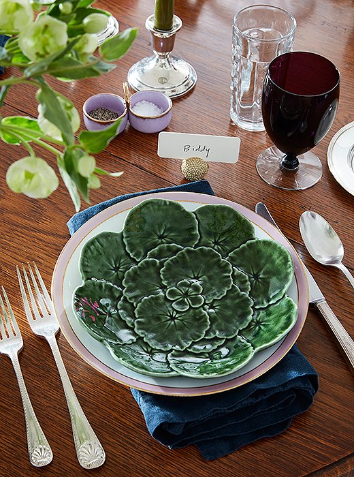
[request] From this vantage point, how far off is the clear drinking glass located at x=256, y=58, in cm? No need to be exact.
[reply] 116 centimeters
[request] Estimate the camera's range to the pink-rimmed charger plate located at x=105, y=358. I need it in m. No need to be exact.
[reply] 0.87 meters
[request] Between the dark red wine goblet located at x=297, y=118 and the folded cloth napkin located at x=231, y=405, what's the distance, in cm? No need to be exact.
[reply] 33 centimeters
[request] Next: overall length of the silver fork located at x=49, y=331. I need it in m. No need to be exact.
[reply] 0.20 meters
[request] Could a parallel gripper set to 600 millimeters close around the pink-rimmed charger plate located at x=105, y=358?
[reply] yes
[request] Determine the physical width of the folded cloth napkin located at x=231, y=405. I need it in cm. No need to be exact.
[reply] 15 centimeters
